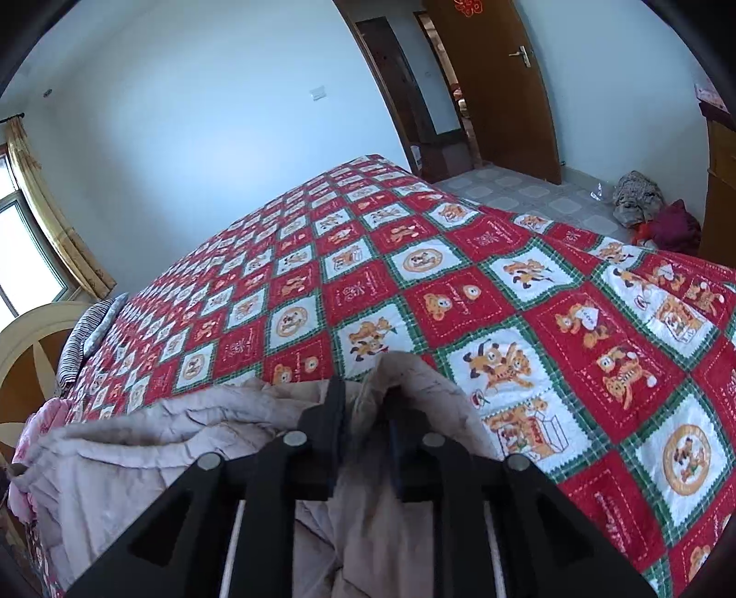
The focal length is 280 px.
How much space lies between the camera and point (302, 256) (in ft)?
1.767

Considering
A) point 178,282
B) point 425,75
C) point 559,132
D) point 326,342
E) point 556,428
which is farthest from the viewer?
point 425,75

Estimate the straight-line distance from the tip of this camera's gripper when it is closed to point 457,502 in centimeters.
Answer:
8.1

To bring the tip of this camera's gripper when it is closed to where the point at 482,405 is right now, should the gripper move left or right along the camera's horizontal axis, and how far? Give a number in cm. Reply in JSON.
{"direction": "right", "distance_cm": 9.5}

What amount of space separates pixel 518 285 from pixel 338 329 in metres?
0.212

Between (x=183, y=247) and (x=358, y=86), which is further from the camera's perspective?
(x=183, y=247)

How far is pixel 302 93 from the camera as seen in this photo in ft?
5.075

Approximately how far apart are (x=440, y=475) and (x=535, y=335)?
20.8 centimetres

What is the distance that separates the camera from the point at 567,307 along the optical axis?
0.717 feet

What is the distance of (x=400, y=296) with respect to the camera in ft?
1.079

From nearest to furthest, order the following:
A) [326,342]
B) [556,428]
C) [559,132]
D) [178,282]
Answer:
[556,428]
[326,342]
[178,282]
[559,132]

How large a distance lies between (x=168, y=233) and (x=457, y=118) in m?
3.957

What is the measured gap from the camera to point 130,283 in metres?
1.862

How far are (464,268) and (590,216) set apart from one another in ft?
4.893

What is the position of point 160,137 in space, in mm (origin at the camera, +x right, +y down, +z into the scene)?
(-1505, -1338, 1409)

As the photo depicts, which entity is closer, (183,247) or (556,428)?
(556,428)

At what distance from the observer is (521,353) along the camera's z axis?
0.211 meters

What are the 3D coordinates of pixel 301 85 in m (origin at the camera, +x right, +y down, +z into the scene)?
(-0.421, -1.653, 1.505)

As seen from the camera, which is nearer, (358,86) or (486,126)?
(358,86)

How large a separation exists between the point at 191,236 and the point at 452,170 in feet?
8.343

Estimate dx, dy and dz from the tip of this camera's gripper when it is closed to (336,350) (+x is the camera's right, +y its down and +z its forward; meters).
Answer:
(-0.027, 0.004, 0.181)

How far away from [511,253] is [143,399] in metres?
0.653

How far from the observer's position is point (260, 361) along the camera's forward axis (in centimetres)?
35.4

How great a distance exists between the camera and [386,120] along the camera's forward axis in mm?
1794

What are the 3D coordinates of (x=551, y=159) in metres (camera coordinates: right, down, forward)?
(1.339, -1.081, 1.404)

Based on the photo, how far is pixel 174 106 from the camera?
1.305 meters

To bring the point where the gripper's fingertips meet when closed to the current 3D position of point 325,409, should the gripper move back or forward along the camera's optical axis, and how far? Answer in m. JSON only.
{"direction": "back", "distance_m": 0.038}
